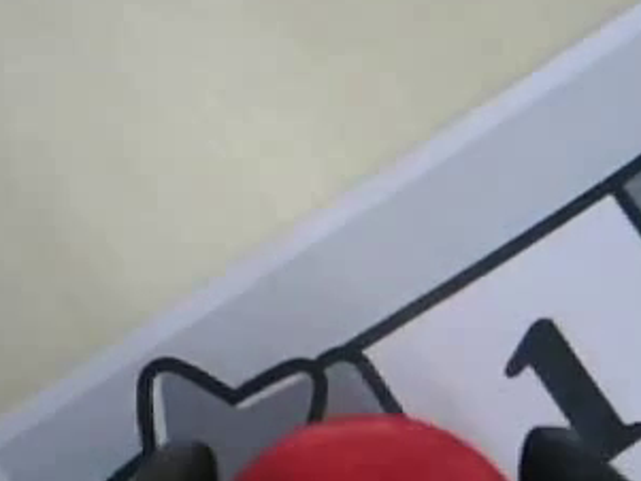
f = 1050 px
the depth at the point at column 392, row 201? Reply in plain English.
It's roughly 6.3 in from the lens.
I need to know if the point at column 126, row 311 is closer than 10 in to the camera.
yes
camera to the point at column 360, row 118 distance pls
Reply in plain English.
The camera is 6.4 in from the point at column 360, row 118.
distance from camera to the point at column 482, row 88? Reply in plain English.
I'd estimate 6.4 in.
